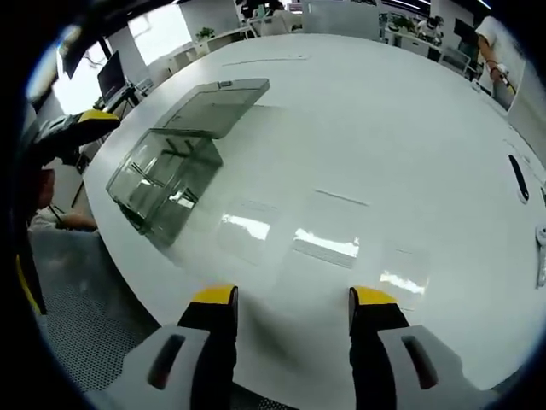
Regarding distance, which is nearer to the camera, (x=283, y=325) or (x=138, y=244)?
(x=283, y=325)

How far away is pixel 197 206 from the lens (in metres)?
0.17

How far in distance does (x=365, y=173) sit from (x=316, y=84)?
21.0cm

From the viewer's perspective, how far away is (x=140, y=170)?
0.694 ft

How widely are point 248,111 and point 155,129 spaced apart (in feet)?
0.49

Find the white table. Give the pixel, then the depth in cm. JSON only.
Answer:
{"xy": [385, 112], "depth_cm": 20.7}

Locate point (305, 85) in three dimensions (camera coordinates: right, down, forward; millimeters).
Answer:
(32, -215, 263)

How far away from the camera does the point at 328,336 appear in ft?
0.34

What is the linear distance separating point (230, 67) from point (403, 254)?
60.8 cm

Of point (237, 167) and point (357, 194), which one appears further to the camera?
point (237, 167)

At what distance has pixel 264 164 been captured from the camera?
0.602 feet

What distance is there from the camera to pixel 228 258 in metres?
0.14

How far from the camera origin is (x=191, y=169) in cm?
14.9

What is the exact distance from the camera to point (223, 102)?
21.2 centimetres

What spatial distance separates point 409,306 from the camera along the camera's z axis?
10.2cm

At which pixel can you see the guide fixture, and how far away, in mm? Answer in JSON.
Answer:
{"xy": [163, 179], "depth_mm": 202}

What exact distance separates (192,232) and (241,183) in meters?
0.07

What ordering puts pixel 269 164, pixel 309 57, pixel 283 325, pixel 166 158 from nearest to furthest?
1. pixel 283 325
2. pixel 269 164
3. pixel 166 158
4. pixel 309 57

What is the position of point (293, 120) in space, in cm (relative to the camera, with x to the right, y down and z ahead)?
(0.8, -11.3, 21.3)
